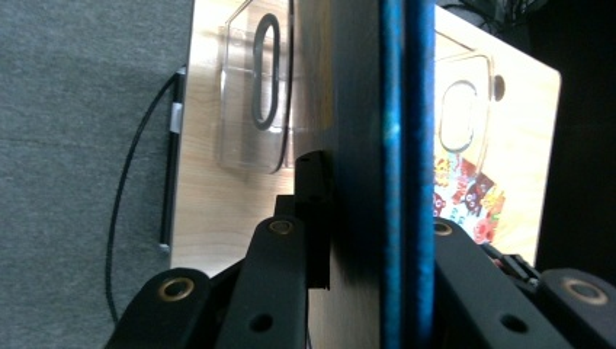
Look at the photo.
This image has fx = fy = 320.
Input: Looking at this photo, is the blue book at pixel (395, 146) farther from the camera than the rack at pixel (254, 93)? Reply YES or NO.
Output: NO
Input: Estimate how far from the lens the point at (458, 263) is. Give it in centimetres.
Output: ~6.4 centimetres
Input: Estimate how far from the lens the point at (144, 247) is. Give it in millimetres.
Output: ~879 millimetres
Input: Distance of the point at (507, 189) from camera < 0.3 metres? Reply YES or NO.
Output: NO
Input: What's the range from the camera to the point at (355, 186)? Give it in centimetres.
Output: ~7.0 centimetres
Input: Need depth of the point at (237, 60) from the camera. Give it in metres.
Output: ~0.328 metres
